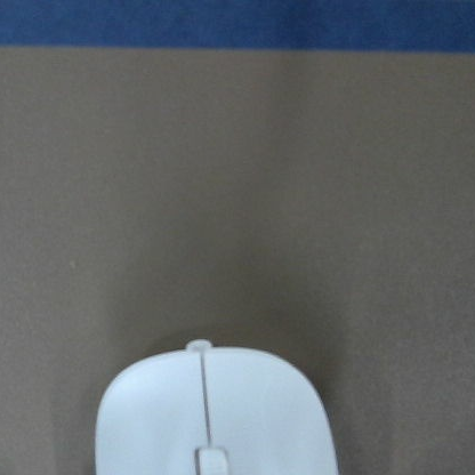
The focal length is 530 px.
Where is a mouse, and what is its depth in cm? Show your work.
Position in the image: (215, 453)
Edges: (95, 443), (332, 443)
Size in pixels = 332 - 95 = 237 px
True size ≈ 5.8 cm
Depth = focal length · true size / size in pixels = 530 · 5.8 / 237 = 13.0 cm
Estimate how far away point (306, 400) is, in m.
0.127
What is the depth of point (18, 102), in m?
0.123
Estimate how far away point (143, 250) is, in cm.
13.4
